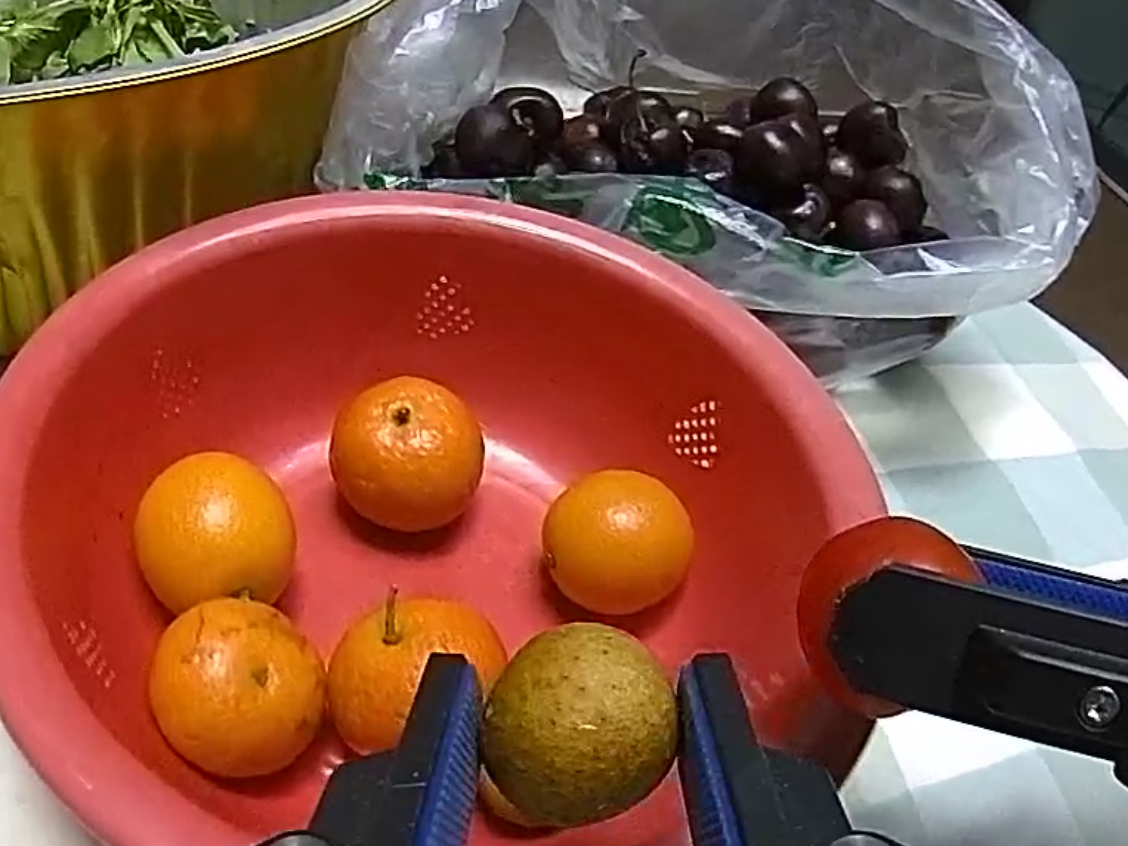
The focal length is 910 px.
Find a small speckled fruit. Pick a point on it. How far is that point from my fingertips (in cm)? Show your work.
Where the fingertips would meet: at (574, 691), depth: about 13.1 cm
Small speckled fruit: at (584, 716), depth: about 11.0 cm
Ahead = object depth - fingertip depth = 11.0 - 13.1 = -2.1 cm
Right of the fingertips: about 0.1 cm
Down from the fingertips: about -0.2 cm
Distance = sqrt(ahead^2 + right^2 + down^2) = sqrt((-2.1)^2 + 0.1^2 + (-0.2)^2) = 2.1 cm
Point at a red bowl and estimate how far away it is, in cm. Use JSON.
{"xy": [592, 355], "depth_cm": 25.2}
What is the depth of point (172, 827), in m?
0.12
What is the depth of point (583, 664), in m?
0.11
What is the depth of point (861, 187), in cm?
34.9
